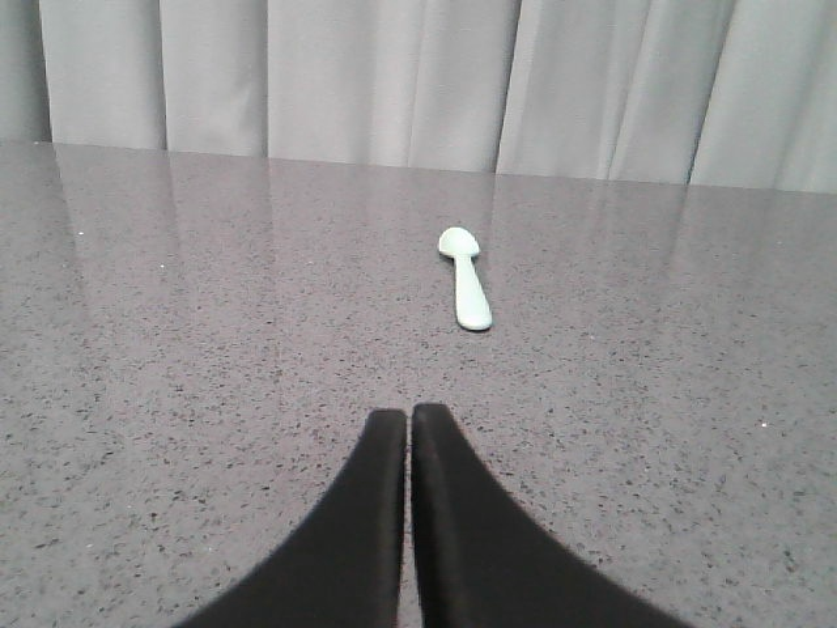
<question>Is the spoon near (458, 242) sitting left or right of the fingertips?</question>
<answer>right</answer>
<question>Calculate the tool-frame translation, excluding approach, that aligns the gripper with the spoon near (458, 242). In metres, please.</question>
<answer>0.050 m to the right; 0.084 m down</answer>
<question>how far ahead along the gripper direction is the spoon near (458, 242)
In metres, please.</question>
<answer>0.387 m</answer>
